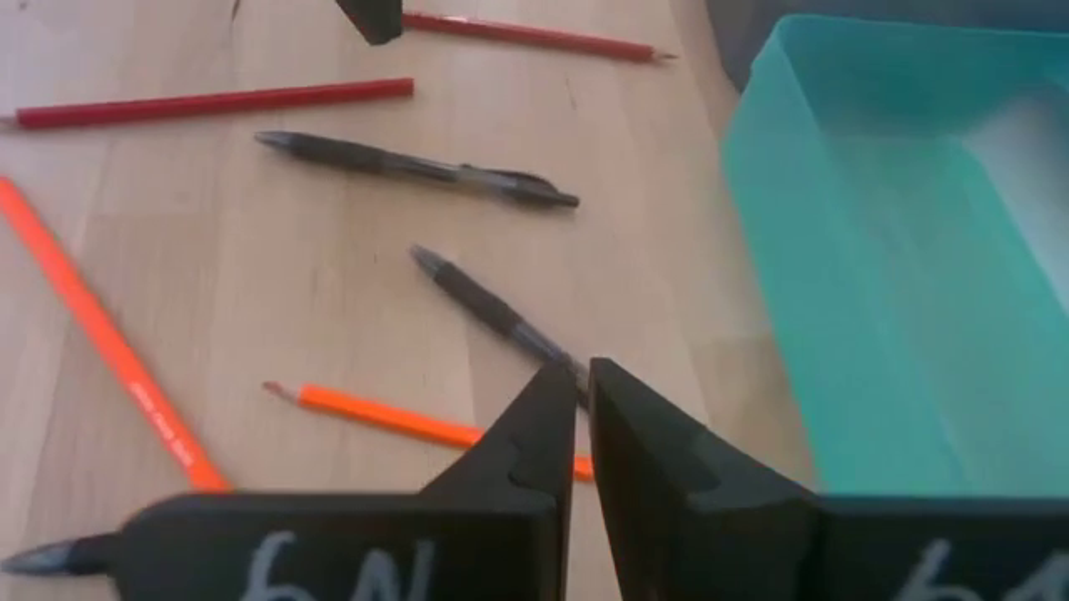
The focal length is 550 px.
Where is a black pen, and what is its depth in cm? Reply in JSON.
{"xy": [518, 186], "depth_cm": 24.6}
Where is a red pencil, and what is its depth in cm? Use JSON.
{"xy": [97, 114], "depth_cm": 22.8}
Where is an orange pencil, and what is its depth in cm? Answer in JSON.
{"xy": [27, 226], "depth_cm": 20.4}
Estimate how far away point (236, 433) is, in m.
0.19
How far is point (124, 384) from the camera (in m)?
0.19
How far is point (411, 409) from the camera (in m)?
0.20
